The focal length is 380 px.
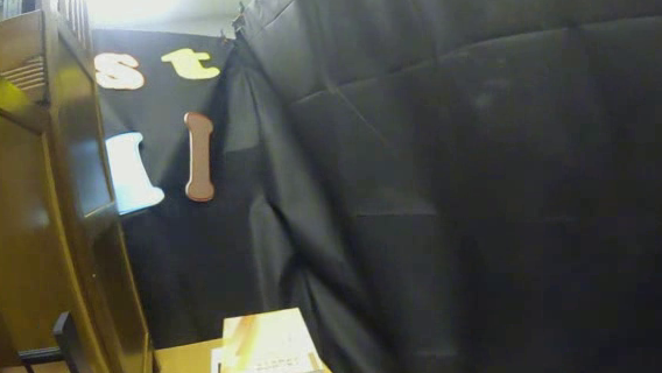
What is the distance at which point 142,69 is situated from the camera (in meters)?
1.139

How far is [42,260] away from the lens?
0.223m

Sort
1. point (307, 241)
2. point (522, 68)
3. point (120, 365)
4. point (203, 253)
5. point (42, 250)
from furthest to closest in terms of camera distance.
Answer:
point (307, 241) > point (203, 253) > point (522, 68) > point (120, 365) > point (42, 250)

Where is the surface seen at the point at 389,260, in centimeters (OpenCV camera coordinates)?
(15.4, 20.4, 91.8)

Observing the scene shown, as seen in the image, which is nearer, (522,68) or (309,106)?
(522,68)

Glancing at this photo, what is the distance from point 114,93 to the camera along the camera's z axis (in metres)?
0.999

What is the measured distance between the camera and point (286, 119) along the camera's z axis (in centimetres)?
122.0

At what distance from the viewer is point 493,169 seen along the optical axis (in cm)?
66.7

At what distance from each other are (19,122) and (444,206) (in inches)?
29.34

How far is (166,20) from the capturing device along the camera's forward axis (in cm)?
152.9

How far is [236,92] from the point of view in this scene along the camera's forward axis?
1.330 m

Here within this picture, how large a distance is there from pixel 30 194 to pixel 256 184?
1022mm

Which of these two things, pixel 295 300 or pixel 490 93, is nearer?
pixel 490 93

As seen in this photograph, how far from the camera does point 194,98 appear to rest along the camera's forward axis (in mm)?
1167

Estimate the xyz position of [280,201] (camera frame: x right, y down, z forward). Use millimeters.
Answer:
(-168, 55, 1230)

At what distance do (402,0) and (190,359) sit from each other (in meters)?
1.084

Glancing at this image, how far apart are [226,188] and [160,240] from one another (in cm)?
35.7

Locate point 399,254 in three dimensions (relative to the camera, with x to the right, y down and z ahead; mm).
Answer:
(171, 181, 888)

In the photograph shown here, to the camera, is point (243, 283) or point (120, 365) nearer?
point (120, 365)

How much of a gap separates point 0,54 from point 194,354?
0.835 m

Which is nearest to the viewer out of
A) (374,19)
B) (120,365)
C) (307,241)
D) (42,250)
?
(42,250)

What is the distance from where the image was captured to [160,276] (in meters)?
0.831

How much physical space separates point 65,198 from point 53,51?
0.204 metres
